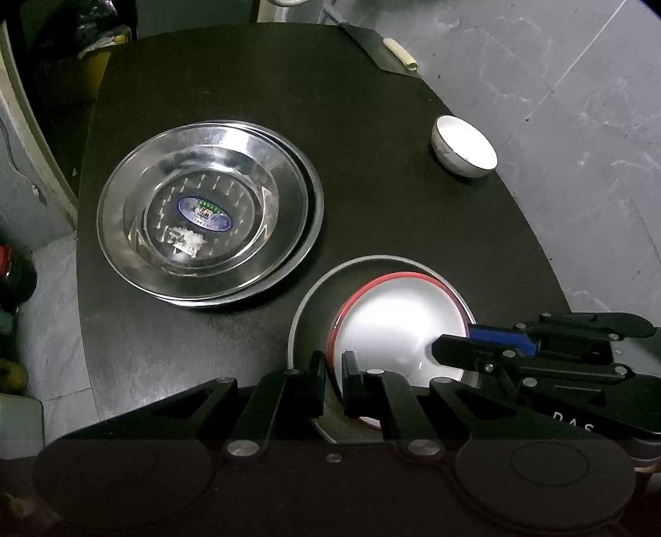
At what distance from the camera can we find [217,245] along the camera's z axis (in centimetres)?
21.2

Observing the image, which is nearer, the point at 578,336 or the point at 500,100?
the point at 578,336

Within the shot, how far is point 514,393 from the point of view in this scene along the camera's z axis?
12.4 cm

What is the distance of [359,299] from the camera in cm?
16.6

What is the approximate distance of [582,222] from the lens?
0.273 metres

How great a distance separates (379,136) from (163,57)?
32.8 cm

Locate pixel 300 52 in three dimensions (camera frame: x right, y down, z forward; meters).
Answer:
(-0.050, -0.342, 0.357)

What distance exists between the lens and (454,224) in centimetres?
29.8

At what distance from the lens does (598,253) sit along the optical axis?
0.263m

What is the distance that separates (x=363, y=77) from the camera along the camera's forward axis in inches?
14.38

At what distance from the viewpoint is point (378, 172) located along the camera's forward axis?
0.295 metres

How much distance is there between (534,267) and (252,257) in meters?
0.316

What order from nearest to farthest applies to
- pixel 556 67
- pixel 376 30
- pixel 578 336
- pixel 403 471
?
pixel 403 471 < pixel 578 336 < pixel 556 67 < pixel 376 30

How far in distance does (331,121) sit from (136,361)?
0.983 feet

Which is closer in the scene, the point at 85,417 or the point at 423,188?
the point at 423,188

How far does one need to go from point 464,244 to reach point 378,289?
17.0cm

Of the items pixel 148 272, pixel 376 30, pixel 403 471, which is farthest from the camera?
pixel 376 30

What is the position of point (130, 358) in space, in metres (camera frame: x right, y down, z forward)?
(-0.142, 0.051, 0.177)

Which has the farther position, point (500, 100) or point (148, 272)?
point (500, 100)

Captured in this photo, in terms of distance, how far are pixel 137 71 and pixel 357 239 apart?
0.375 meters

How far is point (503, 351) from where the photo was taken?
0.146m

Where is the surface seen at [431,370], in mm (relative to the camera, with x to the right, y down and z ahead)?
(61, 53, 181)

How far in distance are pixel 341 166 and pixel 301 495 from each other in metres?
0.285
